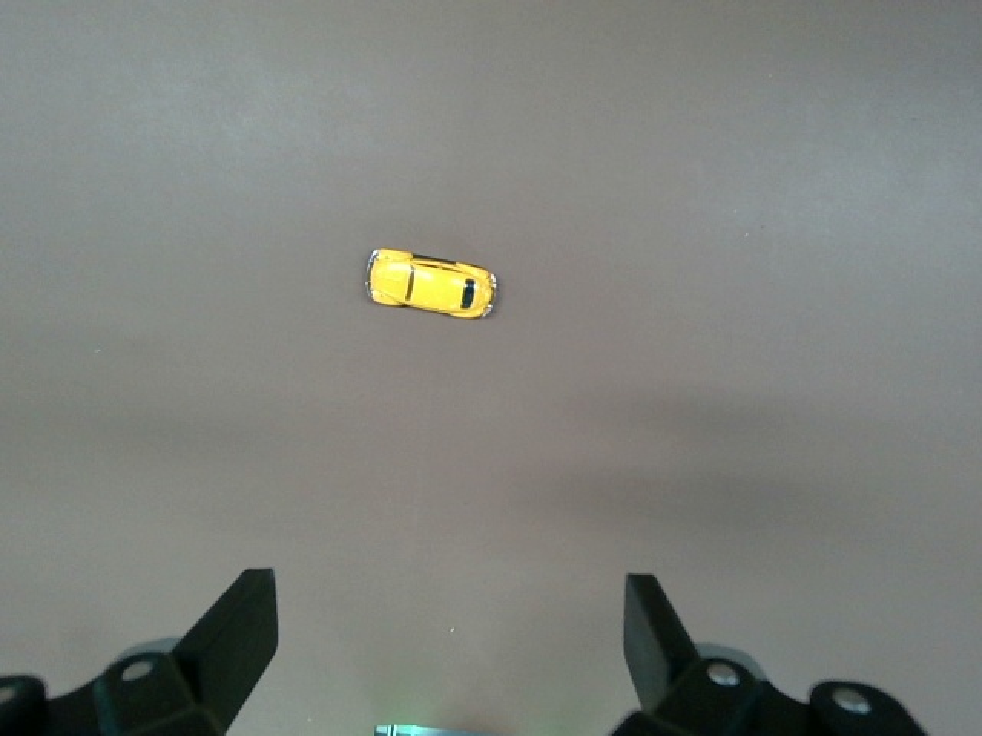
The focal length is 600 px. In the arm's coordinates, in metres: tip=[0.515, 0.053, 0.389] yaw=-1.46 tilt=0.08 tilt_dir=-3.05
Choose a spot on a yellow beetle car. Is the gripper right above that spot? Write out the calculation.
Yellow beetle car: pixel (401, 279)
Spot straight below the gripper: (479, 351)
Gap right in the image ≈ -0.063 m
Gap up in the image ≈ 0.067 m
Image right, in the arm's axes = (cos(yaw), sin(yaw)) = (cos(-1.46), sin(-1.46)) = (0.111, -0.994)
Image up, in the arm's axes = (-sin(yaw), cos(yaw)) = (0.994, 0.111)
Move = gap right × image right + gap up × image up = -0.063 × (0.111, -0.994) + 0.067 × (0.994, 0.111) = (0.060, 0.070) m
New position = tip + move = (0.515, 0.053) + (0.060, 0.070) = (0.575, 0.123) m
Distance to move = √(0.060² + 0.070²) = 0.092 m
Lined up (within 0.02 m)? 0.092 ≥ 0.02, so no
